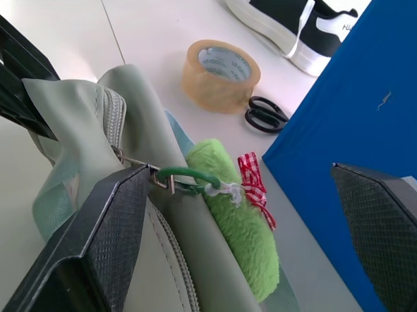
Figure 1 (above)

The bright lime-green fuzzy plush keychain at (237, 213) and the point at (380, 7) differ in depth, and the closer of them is the bright lime-green fuzzy plush keychain at (237, 213).
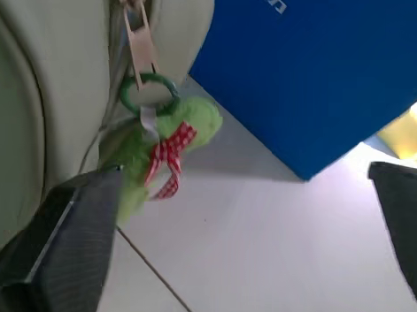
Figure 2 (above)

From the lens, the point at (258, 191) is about 26.5 cm away.
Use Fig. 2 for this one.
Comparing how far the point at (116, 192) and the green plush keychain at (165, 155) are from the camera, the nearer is the point at (116, 192).
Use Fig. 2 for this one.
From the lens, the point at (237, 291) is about 20.8 cm away.
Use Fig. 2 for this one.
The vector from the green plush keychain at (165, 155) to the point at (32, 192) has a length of 5.6 cm.
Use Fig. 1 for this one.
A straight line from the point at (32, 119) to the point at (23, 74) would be 2.4 cm long.
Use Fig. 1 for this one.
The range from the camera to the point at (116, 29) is 40.8 cm.
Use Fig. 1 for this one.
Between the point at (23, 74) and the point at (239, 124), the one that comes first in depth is the point at (23, 74).
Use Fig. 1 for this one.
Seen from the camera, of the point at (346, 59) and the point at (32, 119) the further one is the point at (346, 59).
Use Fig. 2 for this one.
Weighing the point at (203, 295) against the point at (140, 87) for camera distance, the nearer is the point at (140, 87).
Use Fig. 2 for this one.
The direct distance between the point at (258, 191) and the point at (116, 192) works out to 18.4 cm.
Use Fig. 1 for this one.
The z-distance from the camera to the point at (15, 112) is 12.6 cm.
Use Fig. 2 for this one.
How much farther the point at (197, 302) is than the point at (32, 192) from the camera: 10.3 cm.
